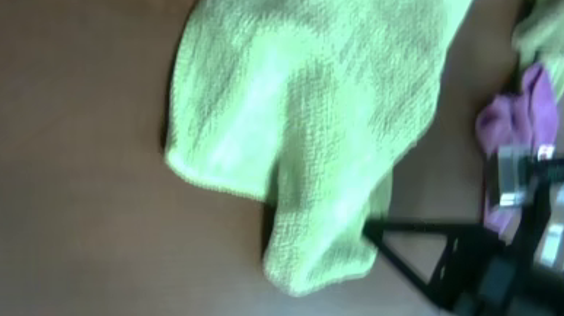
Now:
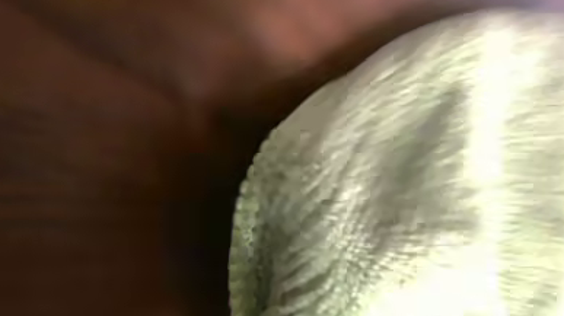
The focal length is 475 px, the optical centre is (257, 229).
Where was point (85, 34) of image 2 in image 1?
out of view
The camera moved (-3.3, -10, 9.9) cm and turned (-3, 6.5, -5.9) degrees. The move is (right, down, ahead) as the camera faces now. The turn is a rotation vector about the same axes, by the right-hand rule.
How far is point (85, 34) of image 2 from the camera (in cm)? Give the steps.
Same point in image 1: out of view, so can't triangulate
Depth by eye ≈ 6.9 cm
